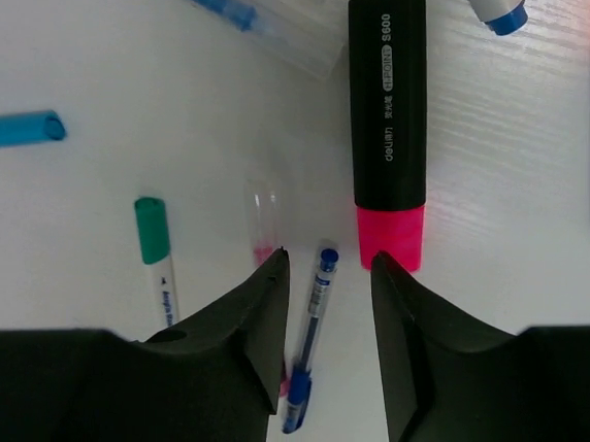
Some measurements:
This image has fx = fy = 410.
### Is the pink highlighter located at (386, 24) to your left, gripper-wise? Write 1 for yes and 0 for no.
0

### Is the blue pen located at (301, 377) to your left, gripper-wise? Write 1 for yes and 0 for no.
1

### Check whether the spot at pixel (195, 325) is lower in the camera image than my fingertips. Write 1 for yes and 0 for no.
1

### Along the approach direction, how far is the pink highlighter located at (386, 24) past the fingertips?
3.8cm

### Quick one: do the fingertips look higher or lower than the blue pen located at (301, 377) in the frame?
higher

